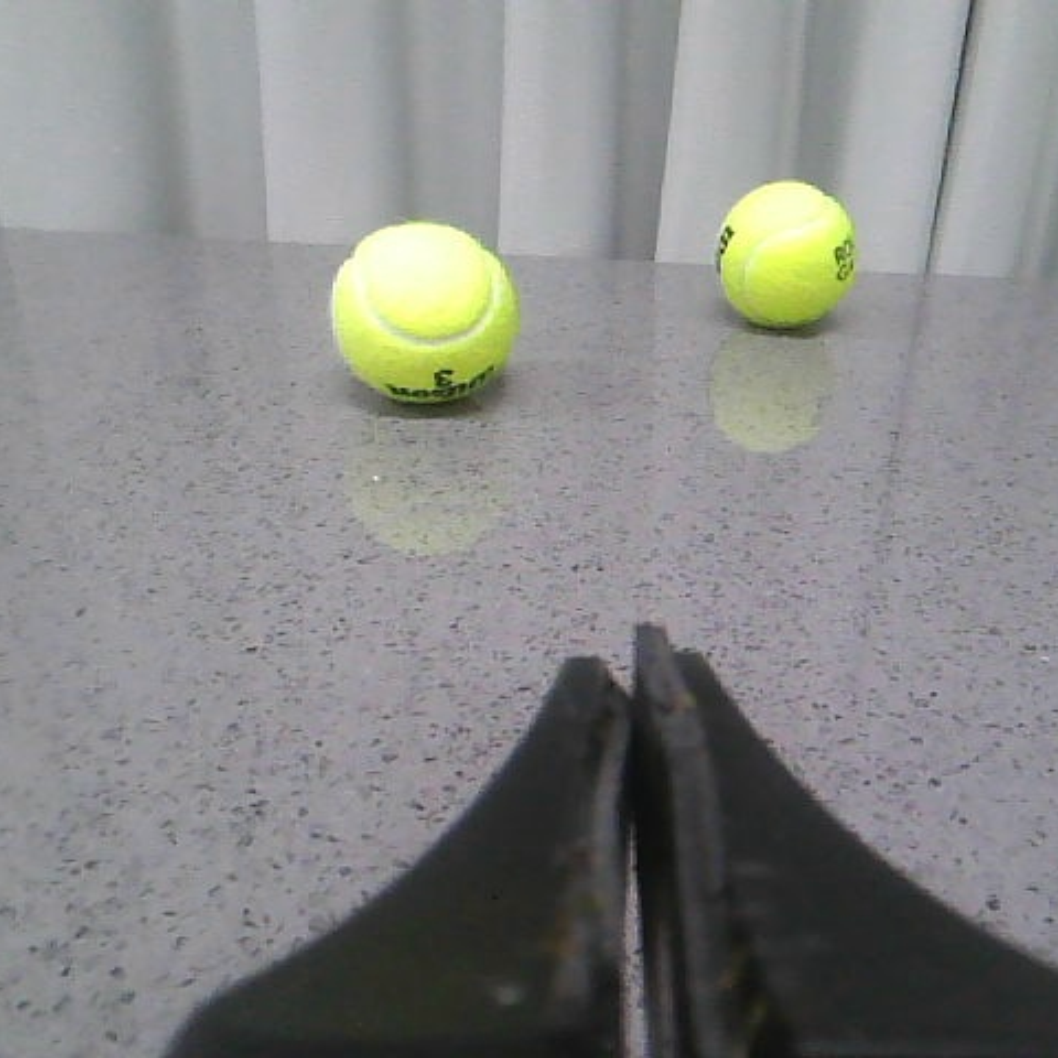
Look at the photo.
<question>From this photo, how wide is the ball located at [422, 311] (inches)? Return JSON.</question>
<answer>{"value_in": 2.6}</answer>
